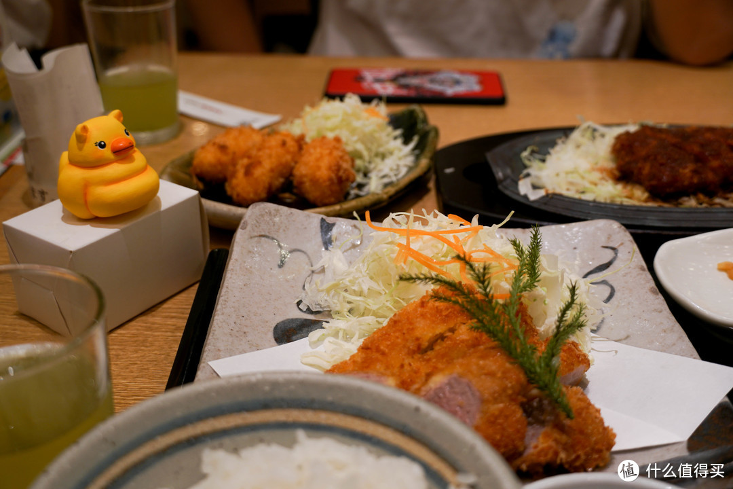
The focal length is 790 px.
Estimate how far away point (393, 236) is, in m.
0.444
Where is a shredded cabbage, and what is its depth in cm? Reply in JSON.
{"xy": [387, 293], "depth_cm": 43.0}
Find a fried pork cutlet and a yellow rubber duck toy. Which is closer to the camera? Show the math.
Fried pork cutlet: pixel (485, 388), depth ≈ 34.4 cm
Yellow rubber duck toy: pixel (104, 170), depth ≈ 41.0 cm
Depths: 34.4 < 41.0
Closer to the camera: fried pork cutlet
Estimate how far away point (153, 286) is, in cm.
44.7
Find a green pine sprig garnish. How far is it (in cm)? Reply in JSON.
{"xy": [512, 316], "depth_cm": 35.5}
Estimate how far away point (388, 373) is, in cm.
36.5
